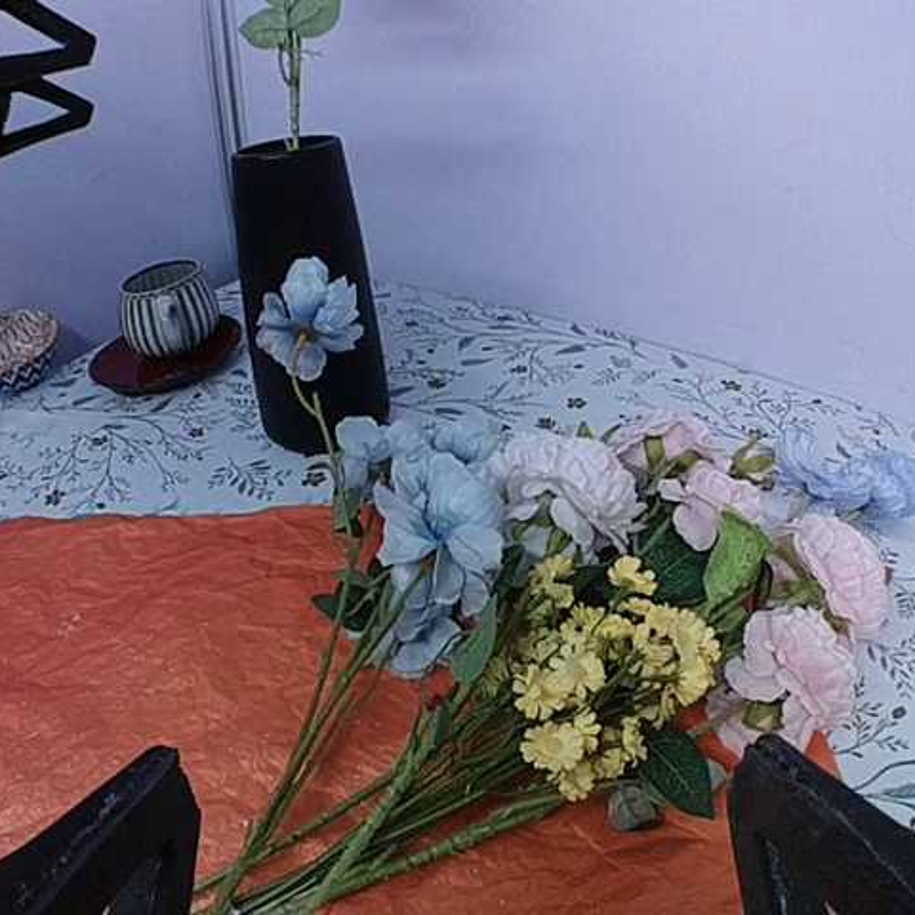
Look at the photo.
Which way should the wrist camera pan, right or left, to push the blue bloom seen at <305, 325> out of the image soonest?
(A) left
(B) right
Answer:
B
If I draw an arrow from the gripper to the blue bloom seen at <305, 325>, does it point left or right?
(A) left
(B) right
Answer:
A
